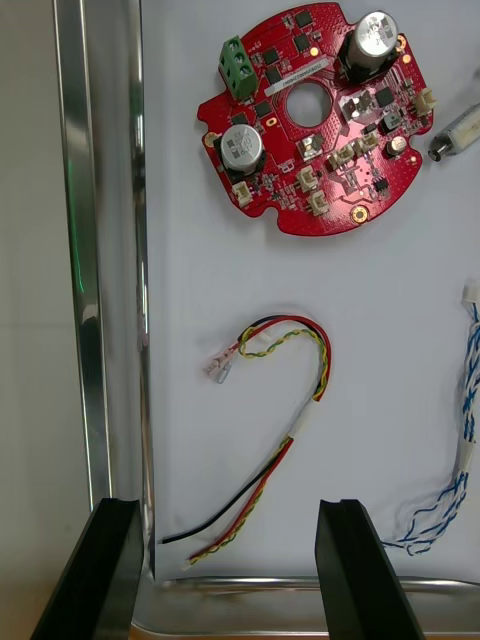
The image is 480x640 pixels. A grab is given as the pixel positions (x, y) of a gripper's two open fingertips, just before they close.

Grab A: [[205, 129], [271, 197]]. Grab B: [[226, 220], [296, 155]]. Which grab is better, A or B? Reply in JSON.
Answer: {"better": "A", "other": "slips"}

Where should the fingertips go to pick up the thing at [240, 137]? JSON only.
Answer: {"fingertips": [[195, 167], [288, 168]]}

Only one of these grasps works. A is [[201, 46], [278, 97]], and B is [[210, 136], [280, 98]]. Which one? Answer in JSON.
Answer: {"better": "A", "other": "slips"}

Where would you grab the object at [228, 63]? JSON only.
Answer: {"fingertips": [[201, 92], [273, 56]]}

